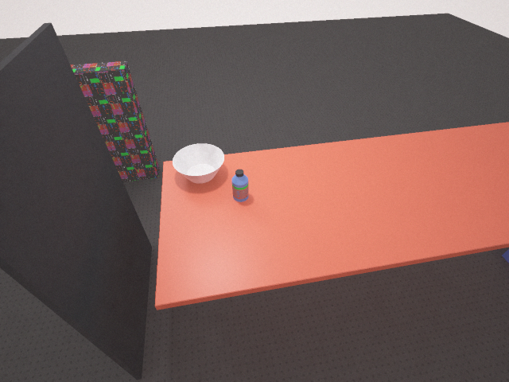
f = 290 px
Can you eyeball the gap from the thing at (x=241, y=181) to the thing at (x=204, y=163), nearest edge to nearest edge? Around 0.081 metres.
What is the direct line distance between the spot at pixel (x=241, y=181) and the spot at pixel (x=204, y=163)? Around 0.286 metres.
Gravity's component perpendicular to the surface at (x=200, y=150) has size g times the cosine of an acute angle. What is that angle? Around 62°.
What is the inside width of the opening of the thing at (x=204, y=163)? Around 0.203 metres.
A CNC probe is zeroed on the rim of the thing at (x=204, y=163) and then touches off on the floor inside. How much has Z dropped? Around 0.077 metres.
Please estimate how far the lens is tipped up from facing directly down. Around 45°.
